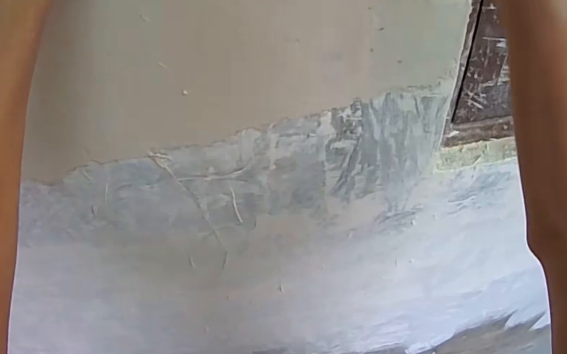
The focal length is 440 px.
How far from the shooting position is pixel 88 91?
1.094 feet

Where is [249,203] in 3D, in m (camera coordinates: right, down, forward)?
(-0.036, 0.029, 0.468)

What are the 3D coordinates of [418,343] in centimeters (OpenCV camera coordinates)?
(32.0, 41.0, 96.9)

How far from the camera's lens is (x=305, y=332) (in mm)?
789

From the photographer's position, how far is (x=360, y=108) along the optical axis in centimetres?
39.9

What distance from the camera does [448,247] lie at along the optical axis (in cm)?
62.9

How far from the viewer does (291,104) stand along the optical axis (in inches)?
15.08

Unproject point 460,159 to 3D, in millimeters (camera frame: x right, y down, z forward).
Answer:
(211, -16, 496)

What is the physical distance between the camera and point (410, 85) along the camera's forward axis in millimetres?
391

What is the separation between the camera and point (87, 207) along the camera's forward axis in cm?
44.0

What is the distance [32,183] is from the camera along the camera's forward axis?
0.401 meters

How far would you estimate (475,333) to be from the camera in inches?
41.15
